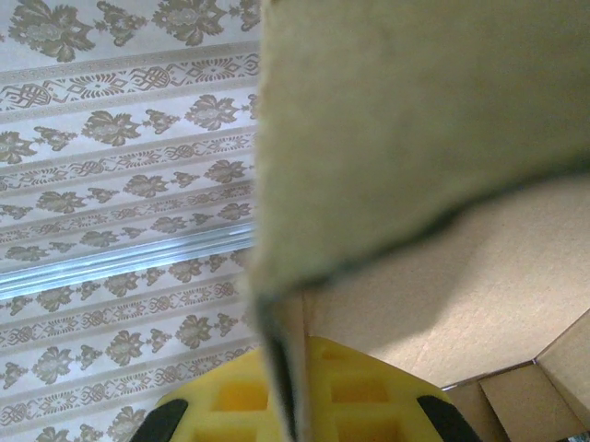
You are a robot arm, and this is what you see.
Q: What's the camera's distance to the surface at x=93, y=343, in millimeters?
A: 706 millimeters
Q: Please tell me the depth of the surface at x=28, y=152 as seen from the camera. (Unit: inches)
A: 18.7 inches
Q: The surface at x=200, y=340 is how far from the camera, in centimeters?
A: 71.9 centimeters
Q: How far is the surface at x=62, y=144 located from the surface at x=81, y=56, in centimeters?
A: 14.7 centimeters
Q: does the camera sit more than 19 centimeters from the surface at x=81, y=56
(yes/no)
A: Yes
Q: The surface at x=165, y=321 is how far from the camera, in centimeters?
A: 73.2 centimeters
